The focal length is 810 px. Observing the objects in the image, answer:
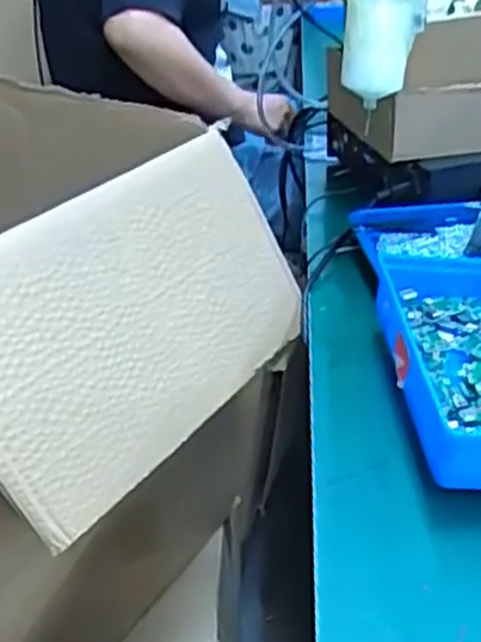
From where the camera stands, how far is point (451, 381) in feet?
1.76

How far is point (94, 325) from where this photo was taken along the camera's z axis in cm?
56.1

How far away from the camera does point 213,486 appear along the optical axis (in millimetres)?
1007

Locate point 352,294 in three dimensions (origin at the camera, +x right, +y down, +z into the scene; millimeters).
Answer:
(102, -23, 739)

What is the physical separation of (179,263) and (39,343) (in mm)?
144

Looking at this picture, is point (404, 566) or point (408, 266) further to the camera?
point (408, 266)

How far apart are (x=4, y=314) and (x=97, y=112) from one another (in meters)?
0.33

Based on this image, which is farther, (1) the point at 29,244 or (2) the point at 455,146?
(2) the point at 455,146

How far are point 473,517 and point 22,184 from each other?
63.1 cm

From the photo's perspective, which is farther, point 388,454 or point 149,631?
point 149,631

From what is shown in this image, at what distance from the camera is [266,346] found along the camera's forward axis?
68.0 cm

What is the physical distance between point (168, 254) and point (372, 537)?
0.28m

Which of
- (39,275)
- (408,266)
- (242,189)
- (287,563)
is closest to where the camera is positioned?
(39,275)

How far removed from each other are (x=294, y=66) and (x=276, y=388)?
1.23 meters

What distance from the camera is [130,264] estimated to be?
0.60 m

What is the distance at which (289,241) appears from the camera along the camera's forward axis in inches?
50.01

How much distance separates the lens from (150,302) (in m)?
0.60

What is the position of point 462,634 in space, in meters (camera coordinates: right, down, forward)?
(0.113, 0.159, 0.390)

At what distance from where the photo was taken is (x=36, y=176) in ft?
2.92

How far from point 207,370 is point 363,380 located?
119mm

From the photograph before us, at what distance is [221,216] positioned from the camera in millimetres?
686

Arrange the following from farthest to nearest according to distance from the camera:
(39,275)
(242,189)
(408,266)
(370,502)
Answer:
(242,189) → (408,266) → (39,275) → (370,502)

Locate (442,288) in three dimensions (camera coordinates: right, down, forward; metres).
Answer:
(0.160, -0.025, 0.646)
